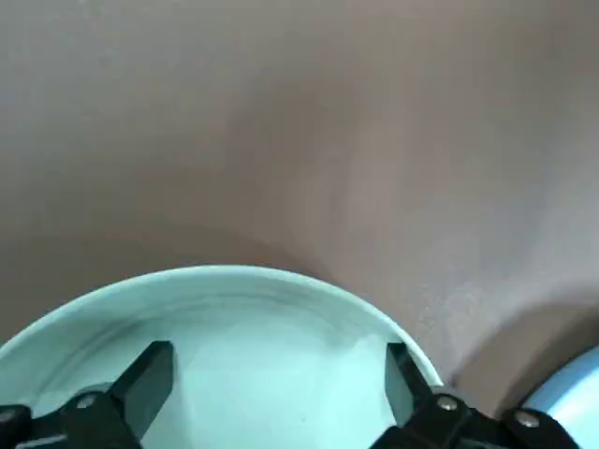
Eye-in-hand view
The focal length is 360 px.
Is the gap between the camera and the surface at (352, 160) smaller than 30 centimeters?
Yep.
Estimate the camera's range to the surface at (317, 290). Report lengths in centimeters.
The camera is separated from the surface at (317, 290) by 14 centimeters.
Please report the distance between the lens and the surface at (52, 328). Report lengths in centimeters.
The camera is separated from the surface at (52, 328) by 12 centimeters.
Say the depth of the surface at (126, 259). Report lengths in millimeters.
The range from the camera to the surface at (126, 259) is 138 millimeters.
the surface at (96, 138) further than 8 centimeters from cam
Yep.
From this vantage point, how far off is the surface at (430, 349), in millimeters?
In this image, the depth of the surface at (430, 349) is roughly 170 millimeters.
